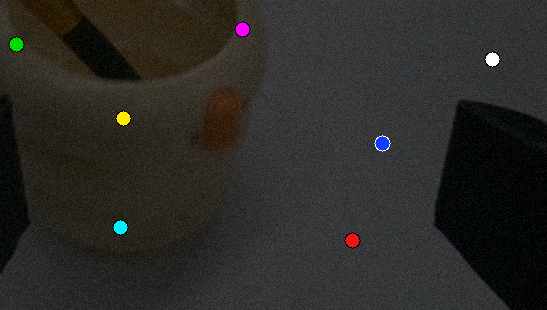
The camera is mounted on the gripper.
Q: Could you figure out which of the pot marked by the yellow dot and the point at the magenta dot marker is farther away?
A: the point at the magenta dot marker
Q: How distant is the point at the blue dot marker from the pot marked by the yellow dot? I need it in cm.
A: 17.8 cm
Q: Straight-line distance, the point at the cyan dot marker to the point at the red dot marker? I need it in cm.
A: 11.2 cm
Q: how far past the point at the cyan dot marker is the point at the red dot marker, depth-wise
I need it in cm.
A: 5.6 cm
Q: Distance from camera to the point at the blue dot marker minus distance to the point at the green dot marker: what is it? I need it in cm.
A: 14.3 cm
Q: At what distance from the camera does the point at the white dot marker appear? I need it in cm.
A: 37.3 cm
